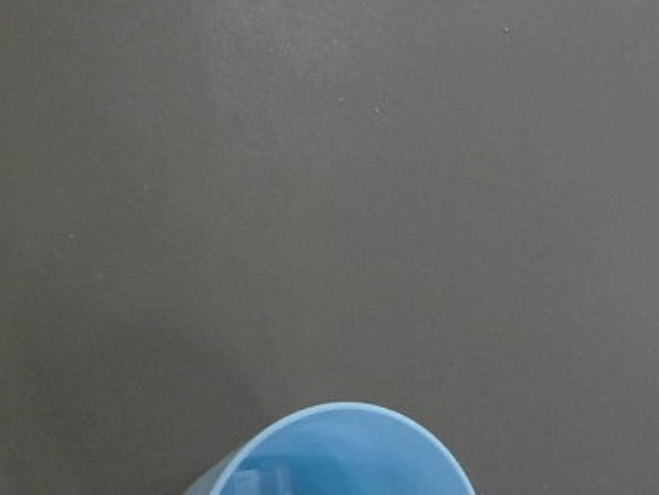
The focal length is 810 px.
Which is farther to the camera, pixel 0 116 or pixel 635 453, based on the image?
pixel 635 453

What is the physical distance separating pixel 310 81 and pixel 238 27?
35 millimetres

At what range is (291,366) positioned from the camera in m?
0.291

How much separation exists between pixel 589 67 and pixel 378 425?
25.0 cm

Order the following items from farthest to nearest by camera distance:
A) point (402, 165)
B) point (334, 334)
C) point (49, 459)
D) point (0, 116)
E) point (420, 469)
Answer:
1. point (402, 165)
2. point (334, 334)
3. point (0, 116)
4. point (49, 459)
5. point (420, 469)

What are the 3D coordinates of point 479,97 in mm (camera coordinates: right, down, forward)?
(67, -67, 358)

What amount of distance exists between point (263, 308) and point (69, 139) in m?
0.088

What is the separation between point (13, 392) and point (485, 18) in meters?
0.254

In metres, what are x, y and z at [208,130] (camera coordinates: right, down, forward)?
(-0.045, -0.044, 0.304)

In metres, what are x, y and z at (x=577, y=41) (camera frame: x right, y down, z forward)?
(0.124, -0.103, 0.392)

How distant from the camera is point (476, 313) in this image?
326 mm

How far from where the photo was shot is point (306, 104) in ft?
1.059

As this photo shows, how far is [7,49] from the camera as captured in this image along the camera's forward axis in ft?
0.929

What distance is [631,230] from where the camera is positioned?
0.371m

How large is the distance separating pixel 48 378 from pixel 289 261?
89 millimetres

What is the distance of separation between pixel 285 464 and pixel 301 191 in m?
0.100

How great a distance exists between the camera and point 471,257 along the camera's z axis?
1.092ft

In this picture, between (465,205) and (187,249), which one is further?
(465,205)

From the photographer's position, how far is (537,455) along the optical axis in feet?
1.049

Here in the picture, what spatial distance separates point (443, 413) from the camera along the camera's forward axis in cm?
30.9

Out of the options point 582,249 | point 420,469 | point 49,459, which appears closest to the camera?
point 420,469

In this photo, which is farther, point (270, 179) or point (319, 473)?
point (270, 179)

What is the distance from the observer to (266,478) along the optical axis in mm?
270
